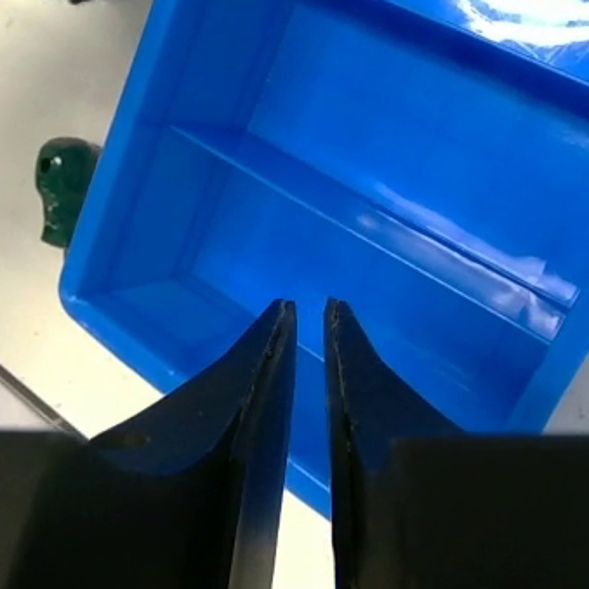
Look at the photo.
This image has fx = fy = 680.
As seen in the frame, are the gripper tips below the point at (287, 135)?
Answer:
Yes
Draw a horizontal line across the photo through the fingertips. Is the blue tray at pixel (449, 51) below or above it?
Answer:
Above
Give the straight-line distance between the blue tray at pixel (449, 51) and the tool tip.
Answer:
Approximately 18.0 cm
